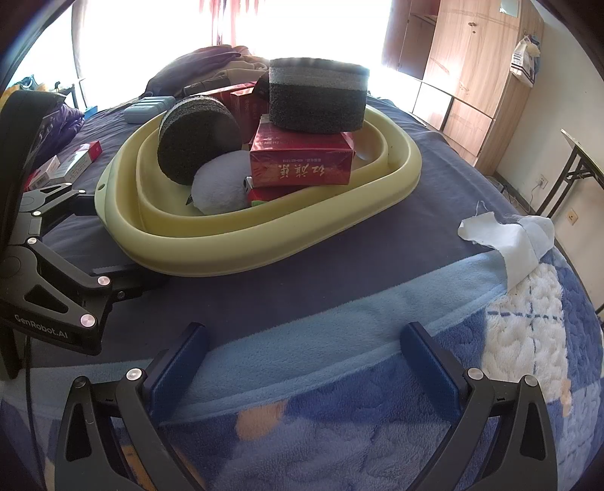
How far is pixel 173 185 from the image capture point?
0.176 metres

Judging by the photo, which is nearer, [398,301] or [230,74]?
[398,301]

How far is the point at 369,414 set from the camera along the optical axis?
3.24 inches

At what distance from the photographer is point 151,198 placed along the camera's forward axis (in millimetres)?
151

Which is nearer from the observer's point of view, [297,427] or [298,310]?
[297,427]

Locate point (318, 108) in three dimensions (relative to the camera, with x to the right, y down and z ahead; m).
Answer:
(0.009, -0.087, 0.121)

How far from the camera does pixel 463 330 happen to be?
0.105m

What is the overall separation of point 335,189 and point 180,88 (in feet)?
1.486

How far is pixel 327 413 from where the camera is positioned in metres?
0.084

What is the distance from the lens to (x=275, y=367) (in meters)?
0.097

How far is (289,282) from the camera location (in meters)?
0.128

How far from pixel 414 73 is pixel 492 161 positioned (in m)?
0.926

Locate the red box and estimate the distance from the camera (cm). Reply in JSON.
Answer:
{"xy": [302, 166], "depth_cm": 12.8}

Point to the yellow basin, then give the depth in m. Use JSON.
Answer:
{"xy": [264, 246], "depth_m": 0.105}

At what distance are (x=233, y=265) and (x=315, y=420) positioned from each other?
7.8 cm

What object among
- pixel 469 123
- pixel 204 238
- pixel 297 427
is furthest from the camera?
pixel 469 123

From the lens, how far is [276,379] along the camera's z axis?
93mm

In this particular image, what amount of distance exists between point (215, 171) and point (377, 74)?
2144 mm

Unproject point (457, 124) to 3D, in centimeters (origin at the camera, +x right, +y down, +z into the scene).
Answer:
(106.2, -89.2, 118.7)
